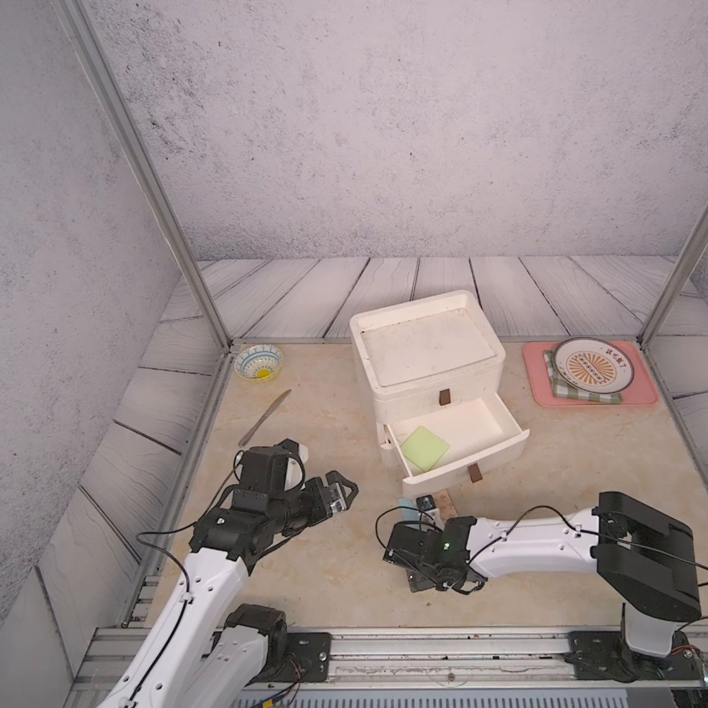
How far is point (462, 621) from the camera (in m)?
0.787
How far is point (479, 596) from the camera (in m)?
0.813
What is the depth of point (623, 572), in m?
0.437
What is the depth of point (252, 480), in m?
0.601
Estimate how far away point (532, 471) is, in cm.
97.8
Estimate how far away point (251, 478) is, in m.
0.601
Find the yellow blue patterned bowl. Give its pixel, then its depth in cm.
(257, 363), 117.0 cm
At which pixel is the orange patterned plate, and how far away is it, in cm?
(596, 365), 116.0 cm
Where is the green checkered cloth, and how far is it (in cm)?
(560, 389), 110.4 cm
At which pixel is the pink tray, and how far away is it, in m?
(642, 390), 1.112 m
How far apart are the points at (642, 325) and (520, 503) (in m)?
0.656
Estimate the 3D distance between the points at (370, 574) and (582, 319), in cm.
86.0
